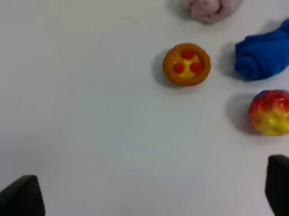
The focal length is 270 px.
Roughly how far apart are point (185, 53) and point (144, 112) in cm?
11.0

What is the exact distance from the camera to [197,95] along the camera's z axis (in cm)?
43.5

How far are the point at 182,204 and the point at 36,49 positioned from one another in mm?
343

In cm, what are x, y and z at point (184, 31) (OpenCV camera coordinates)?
(6.8, -12.9, 47.1)

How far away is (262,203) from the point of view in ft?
1.26

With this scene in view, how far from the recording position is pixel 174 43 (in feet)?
1.52

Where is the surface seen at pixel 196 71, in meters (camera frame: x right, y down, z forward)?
(0.079, -0.052, 0.413)

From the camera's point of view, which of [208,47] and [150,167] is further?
[208,47]

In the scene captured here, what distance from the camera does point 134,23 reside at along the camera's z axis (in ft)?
1.57

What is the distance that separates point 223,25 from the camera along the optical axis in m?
0.47

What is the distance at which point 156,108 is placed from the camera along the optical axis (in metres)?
0.43

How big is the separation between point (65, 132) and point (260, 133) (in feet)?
0.97

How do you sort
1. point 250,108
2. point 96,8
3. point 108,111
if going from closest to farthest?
1. point 250,108
2. point 108,111
3. point 96,8

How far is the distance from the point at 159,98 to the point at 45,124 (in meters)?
0.18

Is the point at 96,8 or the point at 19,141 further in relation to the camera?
the point at 96,8

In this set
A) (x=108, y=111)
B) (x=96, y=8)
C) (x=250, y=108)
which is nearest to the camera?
(x=250, y=108)

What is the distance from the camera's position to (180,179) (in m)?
0.40

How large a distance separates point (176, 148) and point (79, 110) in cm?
16.1

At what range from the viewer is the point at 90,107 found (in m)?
0.43

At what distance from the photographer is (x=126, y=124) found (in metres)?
0.42

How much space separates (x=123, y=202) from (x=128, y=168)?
0.05m

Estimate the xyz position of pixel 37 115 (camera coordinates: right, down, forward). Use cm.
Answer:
(-16.7, 1.4, 43.2)

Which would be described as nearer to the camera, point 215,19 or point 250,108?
point 250,108
